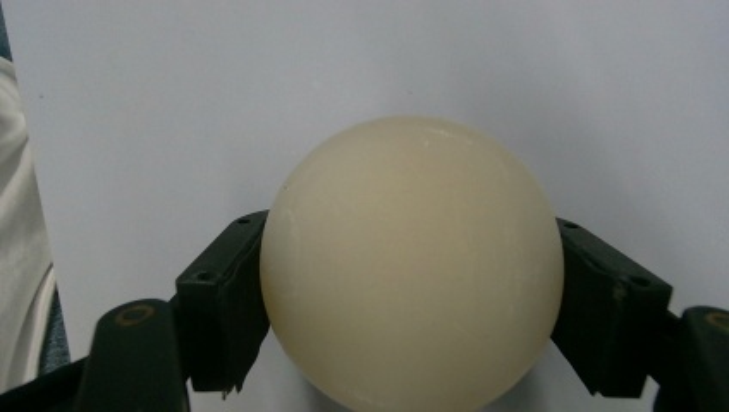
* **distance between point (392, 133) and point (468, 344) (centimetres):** 4.0
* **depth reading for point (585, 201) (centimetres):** 11.0
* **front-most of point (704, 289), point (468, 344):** point (468, 344)
